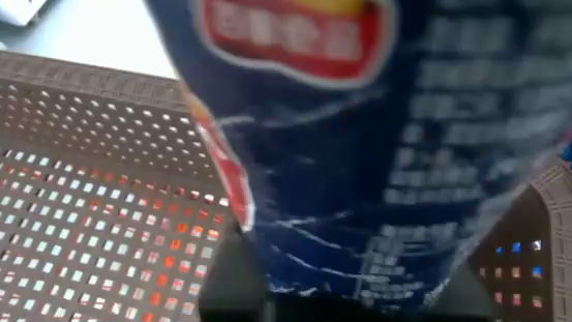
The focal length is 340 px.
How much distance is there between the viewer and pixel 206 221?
0.24 m

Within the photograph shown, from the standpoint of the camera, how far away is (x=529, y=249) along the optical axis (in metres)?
0.15

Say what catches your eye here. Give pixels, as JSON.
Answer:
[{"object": "basket mesh", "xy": [81, 195]}, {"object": "blue chip can", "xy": [382, 122]}]

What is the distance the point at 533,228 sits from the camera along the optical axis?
14.9 centimetres

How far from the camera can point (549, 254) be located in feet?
0.45
